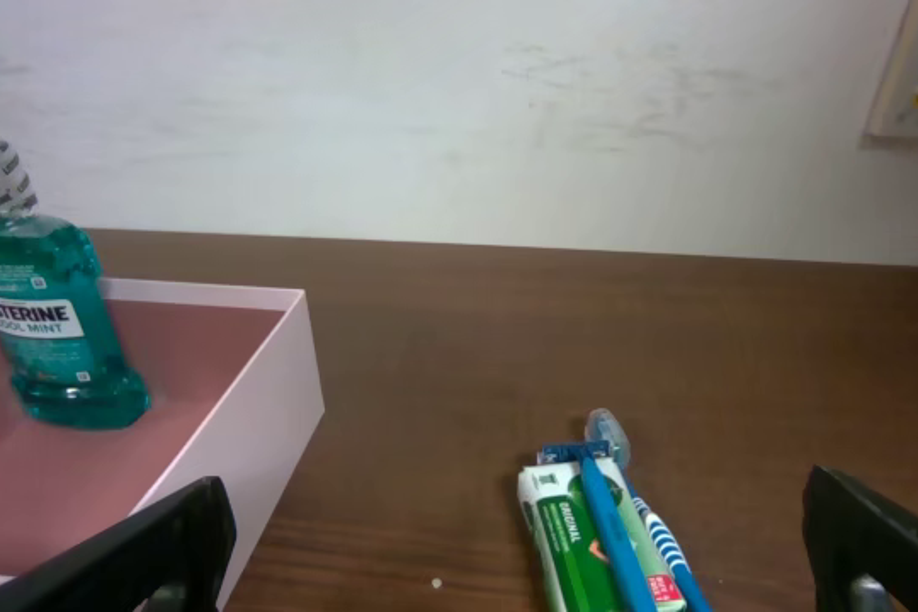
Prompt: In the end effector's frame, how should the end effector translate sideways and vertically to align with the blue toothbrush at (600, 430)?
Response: right: 6.1 centimetres, down: 13.6 centimetres

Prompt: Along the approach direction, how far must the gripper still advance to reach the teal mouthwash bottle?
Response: 19.5 centimetres

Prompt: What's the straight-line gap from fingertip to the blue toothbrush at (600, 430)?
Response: 24.8 centimetres

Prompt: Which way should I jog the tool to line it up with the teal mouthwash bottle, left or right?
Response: left

